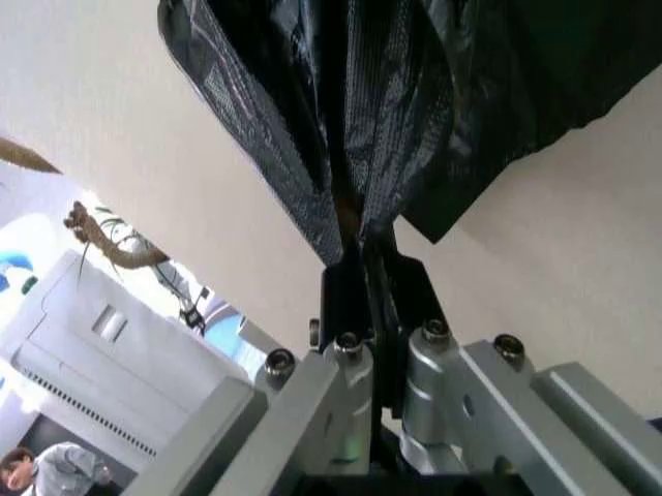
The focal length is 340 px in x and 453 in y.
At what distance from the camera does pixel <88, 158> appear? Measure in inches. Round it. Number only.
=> 20
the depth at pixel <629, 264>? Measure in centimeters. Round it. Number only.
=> 31
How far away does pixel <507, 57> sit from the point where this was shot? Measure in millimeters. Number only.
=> 227
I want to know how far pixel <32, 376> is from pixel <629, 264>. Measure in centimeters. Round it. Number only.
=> 129
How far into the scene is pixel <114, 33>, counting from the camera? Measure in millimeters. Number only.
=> 368
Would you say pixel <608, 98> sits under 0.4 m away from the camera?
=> yes
